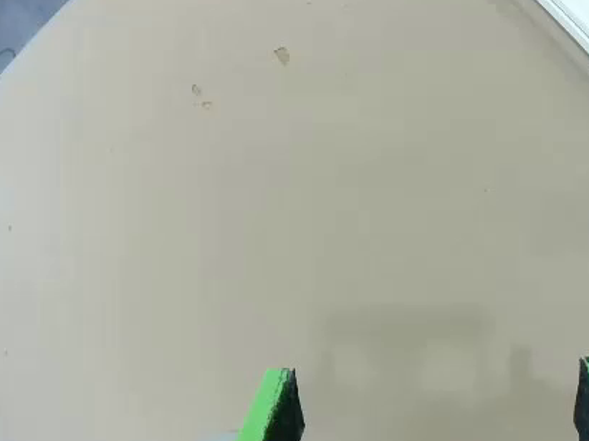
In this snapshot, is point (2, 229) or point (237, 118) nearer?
point (237, 118)

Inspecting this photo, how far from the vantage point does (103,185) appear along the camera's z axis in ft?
1.070

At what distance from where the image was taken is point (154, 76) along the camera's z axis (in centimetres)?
32.4

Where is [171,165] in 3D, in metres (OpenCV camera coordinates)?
(-0.075, -0.033, 0.307)

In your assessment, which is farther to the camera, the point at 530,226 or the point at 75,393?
the point at 75,393

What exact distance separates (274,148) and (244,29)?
8.2 cm

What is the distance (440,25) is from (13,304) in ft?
1.136

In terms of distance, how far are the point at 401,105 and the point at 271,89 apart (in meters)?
0.076

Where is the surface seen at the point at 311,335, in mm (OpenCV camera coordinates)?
(8, 59, 262)

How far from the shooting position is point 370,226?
257mm

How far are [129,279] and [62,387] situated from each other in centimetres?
9.8

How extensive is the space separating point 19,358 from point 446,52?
0.353m

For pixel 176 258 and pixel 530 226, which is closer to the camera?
pixel 530 226

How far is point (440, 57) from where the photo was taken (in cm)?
25.6

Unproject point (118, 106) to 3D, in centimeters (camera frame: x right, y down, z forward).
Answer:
(-12.0, -7.6, 33.2)

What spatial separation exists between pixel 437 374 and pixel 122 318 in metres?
0.190

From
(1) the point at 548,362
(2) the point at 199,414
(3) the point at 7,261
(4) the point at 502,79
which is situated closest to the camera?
(1) the point at 548,362

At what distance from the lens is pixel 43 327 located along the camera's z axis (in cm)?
33.3

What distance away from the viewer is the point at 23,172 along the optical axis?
361 millimetres

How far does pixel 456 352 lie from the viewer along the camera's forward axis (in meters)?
0.234

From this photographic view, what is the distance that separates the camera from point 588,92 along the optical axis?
0.737 ft

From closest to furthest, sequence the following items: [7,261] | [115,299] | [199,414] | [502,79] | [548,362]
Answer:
[548,362] → [502,79] → [199,414] → [115,299] → [7,261]

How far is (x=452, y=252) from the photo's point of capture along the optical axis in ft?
0.791
